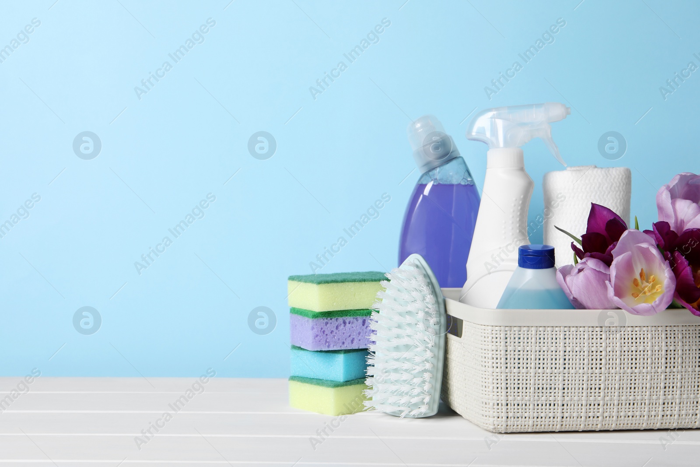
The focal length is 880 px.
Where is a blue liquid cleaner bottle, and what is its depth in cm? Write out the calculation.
Position in the image: (439, 205)
Edges: (432, 115), (446, 286)
Span in the image = √((446 − 432)² + (286 − 115)²) = 172 px
Real span ≈ 18.2 cm
Distance = focal length × real span / span in the image = 880 × 18.2 / 172 = 93.1 cm
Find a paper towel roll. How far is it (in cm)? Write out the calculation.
Position in the image: (579, 200)
Edges: (543, 236), (626, 167)
Span in the image = √((626 − 543)² + (236 − 167)²) = 108 px
Real span ≈ 10.6 cm
Distance = focal length × real span / span in the image = 880 × 10.6 / 108 = 86.4 cm
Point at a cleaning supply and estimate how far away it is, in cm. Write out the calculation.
Position in the image: (505, 194)
Edges: (481, 307), (523, 106)
Span in the image = √((523 − 481)² + (307 − 106)²) = 205 px
Real span ≈ 20.1 cm
Distance = focal length × real span / span in the image = 880 × 20.1 / 205 = 86.3 cm
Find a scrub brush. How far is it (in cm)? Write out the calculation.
Position in the image: (407, 342)
Edges: (401, 416), (414, 254)
Span in the image = √((414 − 401)² + (416 − 254)²) = 163 px
Real span ≈ 15.0 cm
Distance = focal length × real span / span in the image = 880 × 15.0 / 163 = 81.0 cm
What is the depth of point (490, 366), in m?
0.759
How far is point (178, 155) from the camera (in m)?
1.054
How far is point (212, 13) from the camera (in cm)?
105.3
